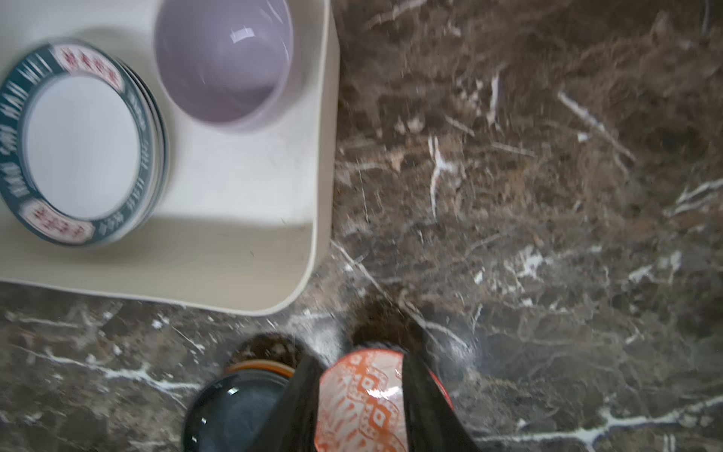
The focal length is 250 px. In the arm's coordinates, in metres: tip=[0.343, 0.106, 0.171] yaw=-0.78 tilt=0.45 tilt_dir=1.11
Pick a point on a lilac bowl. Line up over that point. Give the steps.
Lilac bowl: pixel (222, 43)
Spot straight below the gripper: (382, 271)
Error right in the picture ≈ -0.133 m
Error up in the picture ≈ 0.189 m
Picture right, in the arm's axes = (cos(yaw), sin(yaw)) = (cos(-0.78), sin(-0.78)) = (0.711, -0.703)
Picture up, in the arm's axes = (-sin(yaw), cos(yaw)) = (0.703, 0.711)
Move = error right × picture right + error up × picture up = -0.133 × (0.711, -0.703) + 0.189 × (0.703, 0.711) = (0.038, 0.228) m
Target = tip + move = (0.343, 0.106) + (0.038, 0.228) = (0.381, 0.334) m
Length of the move = √(0.038² + 0.228²) = 0.231 m
Already lined up (within 0.02 m)? 0.231 ≥ 0.02, so no
